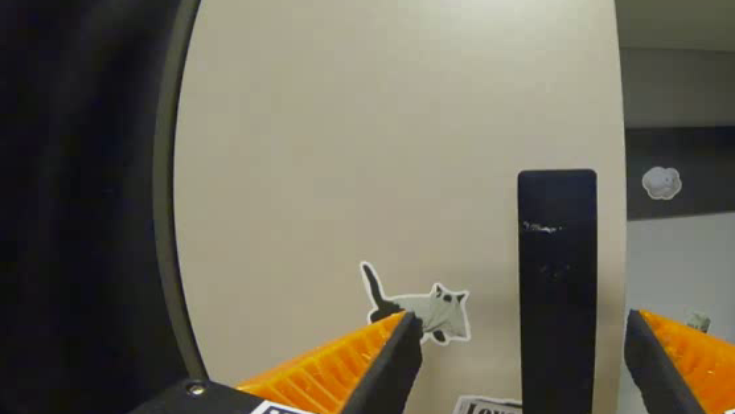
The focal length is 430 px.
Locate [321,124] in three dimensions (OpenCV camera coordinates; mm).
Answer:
(-24, -44, 205)

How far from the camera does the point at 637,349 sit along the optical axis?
12.0cm

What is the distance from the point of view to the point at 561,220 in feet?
0.457

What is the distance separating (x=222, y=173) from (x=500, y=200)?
149 mm

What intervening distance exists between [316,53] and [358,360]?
0.161 meters

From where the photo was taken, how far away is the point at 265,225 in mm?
221

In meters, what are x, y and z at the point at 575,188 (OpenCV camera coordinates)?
(0.073, -0.006, 0.136)

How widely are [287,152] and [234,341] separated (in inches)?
5.30

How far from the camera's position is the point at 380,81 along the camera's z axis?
0.633 feet

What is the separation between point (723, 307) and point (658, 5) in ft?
1.423

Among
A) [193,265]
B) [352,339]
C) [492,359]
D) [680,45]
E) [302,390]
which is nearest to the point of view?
[302,390]

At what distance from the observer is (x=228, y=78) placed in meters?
0.224

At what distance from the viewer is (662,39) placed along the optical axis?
33.8 cm

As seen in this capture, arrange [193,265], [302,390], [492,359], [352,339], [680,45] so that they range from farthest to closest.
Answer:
[680,45], [193,265], [492,359], [352,339], [302,390]

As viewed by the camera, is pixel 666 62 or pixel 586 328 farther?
pixel 666 62

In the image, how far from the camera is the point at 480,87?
17.7 centimetres

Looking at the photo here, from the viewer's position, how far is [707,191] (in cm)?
37.3

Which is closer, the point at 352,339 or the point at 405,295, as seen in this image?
the point at 352,339

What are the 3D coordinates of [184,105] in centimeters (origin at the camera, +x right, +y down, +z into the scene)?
(-11.6, -6.0, 23.5)

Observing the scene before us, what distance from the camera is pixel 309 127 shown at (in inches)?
8.16

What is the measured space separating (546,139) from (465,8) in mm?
82

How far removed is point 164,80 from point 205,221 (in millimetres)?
100

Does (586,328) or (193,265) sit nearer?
(586,328)
